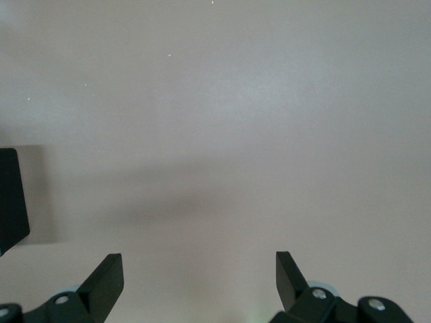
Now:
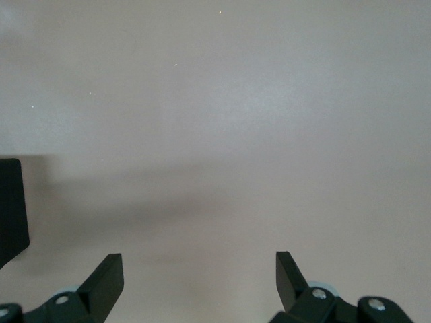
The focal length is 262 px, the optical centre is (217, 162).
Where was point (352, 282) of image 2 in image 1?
[345, 268]
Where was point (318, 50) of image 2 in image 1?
[311, 39]
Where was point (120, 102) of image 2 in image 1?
[115, 93]
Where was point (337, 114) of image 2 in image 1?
[329, 102]
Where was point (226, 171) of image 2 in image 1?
[221, 160]
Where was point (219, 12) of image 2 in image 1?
[212, 2]
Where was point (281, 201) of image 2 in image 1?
[275, 189]
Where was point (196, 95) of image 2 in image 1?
[190, 85]
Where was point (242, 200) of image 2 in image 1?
[236, 188]
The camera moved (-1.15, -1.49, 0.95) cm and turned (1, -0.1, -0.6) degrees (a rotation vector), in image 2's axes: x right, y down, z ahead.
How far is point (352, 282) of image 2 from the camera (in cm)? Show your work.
Same point in image 1: (345, 268)
Lens distortion: small
With the camera's turn undone = (345, 268) rotated by (-1, 0.1, 0.6) degrees = (345, 275)
Parallax in x = 345 − 352 = -7 px, too small to triangulate
Estimated depth ≈ 63.5 cm
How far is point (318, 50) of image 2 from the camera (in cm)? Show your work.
Same point in image 1: (311, 39)
Lens distortion: small
With the camera's turn undone = (311, 39) rotated by (-1, 0.1, 0.6) degrees = (312, 45)
Parallax in x = 312 − 318 = -6 px, too small to triangulate
Estimated depth ≈ 57.0 cm
